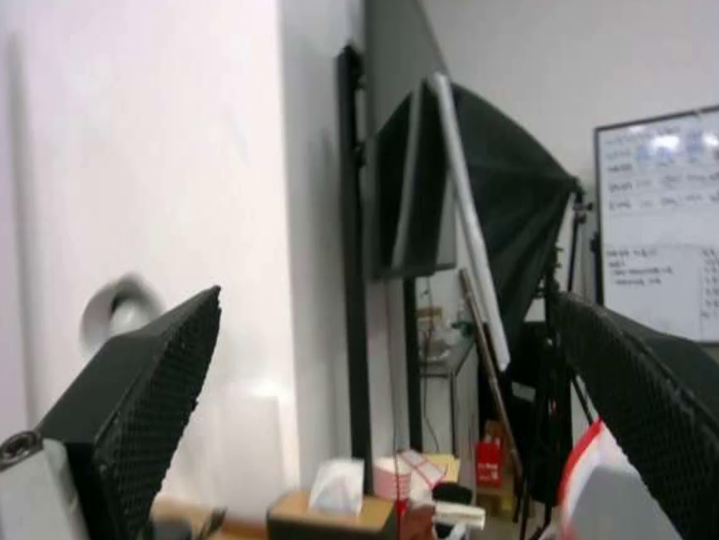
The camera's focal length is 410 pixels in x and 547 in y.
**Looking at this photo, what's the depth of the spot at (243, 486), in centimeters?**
87.2 centimeters.

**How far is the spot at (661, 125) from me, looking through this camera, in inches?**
83.7 inches.

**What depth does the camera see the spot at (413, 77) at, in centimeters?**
107.4 centimeters.

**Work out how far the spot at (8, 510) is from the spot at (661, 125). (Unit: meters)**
2.688 meters.

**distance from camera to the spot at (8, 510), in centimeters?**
6.1 centimeters.

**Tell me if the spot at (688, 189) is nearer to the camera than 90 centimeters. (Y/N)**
N.

